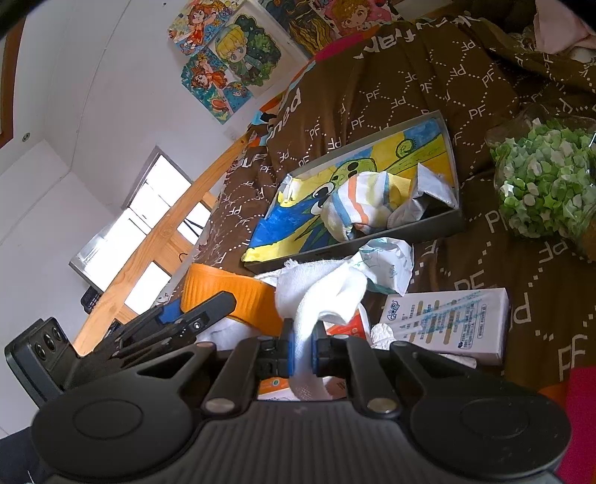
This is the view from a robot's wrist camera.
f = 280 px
Depth check: which is nearer the camera, the spot at pixel (131, 68) or the spot at pixel (72, 322)? Answer: the spot at pixel (131, 68)
Depth check: which is nearer the camera, the spot at pixel (214, 143) or the spot at pixel (516, 143)? Answer: the spot at pixel (516, 143)
Depth check: which is nearer the camera, the spot at pixel (298, 219) or the spot at pixel (329, 53)? Answer: the spot at pixel (298, 219)
From where this photo was taken, how far away is the spot at pixel (166, 133)? A rough figure will do. Answer: roughly 54 inches
